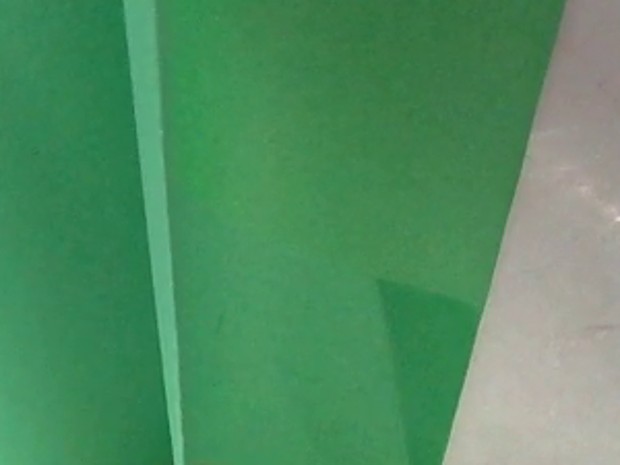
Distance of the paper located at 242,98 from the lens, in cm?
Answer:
around 11.7 cm
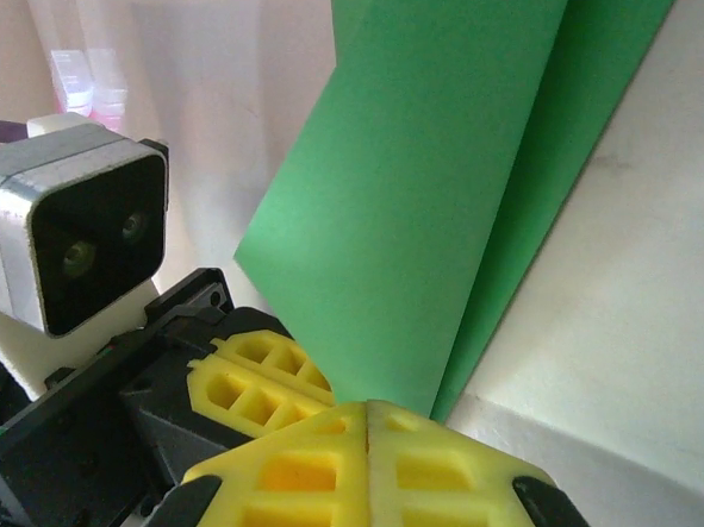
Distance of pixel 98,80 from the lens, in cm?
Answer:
around 36.9 cm
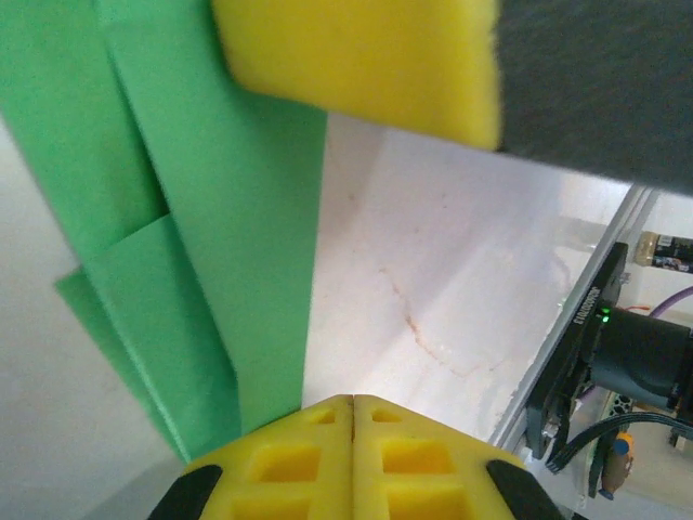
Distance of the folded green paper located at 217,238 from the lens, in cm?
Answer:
around 6.9 cm
